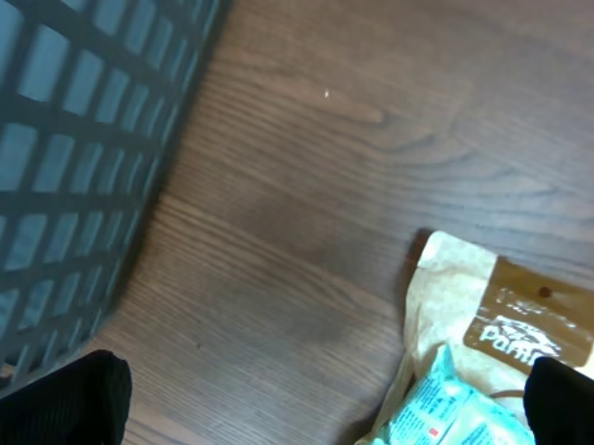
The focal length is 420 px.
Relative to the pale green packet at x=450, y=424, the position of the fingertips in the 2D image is higher.
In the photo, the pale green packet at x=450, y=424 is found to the right of the gripper.
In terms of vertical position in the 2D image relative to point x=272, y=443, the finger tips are further up.
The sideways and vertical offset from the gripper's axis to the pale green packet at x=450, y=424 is 8 centimeters right and 14 centimeters down.
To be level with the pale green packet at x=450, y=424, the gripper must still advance 10 centimeters.
